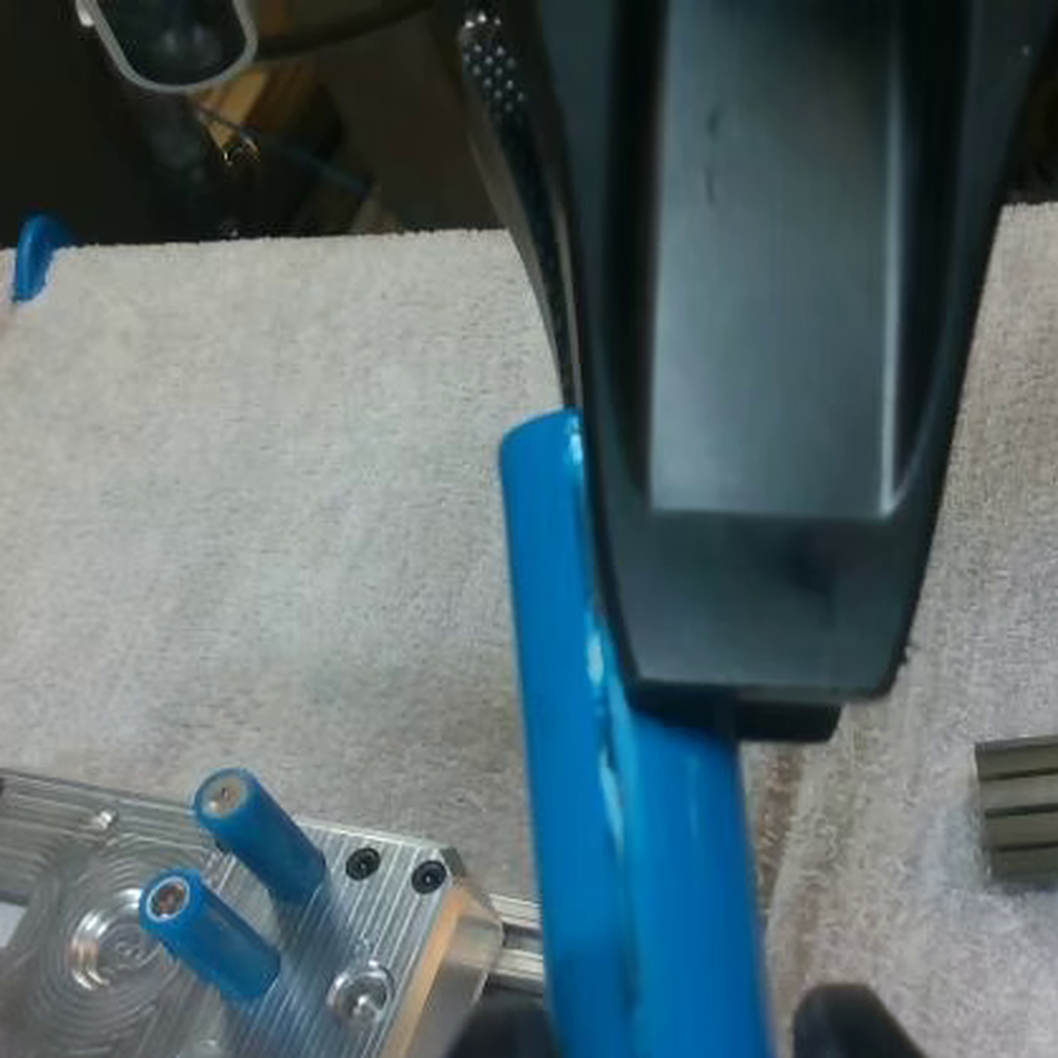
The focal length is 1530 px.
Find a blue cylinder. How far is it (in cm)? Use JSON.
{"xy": [233, 806], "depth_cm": 40.8}
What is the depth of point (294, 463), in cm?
63.7
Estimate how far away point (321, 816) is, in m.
0.528
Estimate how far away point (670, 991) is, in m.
0.102
